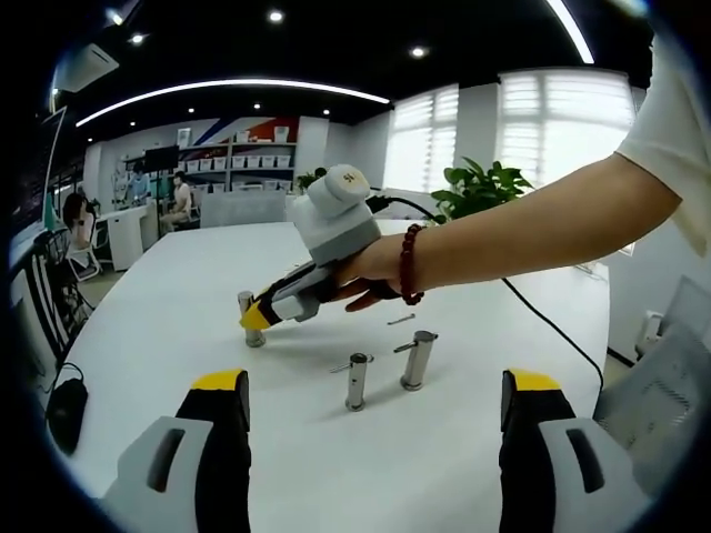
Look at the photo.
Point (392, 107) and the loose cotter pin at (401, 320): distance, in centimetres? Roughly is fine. 468
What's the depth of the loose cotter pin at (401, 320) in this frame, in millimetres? 348
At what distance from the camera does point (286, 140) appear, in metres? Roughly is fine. 4.21
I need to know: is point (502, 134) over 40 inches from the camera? yes
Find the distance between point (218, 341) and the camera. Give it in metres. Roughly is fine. 0.25
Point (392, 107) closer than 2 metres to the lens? no
